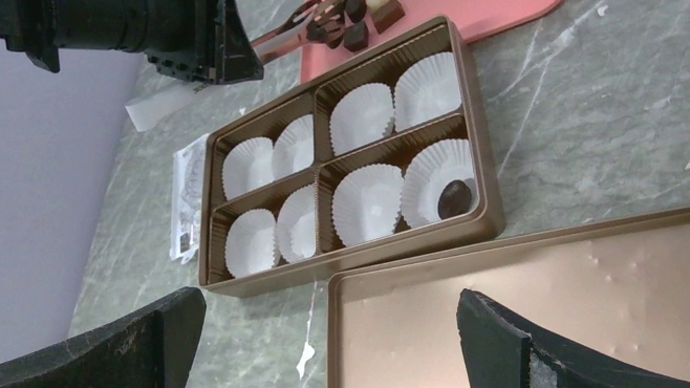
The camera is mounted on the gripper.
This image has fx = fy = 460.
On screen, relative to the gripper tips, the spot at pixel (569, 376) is lower.
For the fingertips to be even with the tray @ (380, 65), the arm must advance 350 mm.
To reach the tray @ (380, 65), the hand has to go right.
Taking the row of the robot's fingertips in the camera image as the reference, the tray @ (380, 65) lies above it.
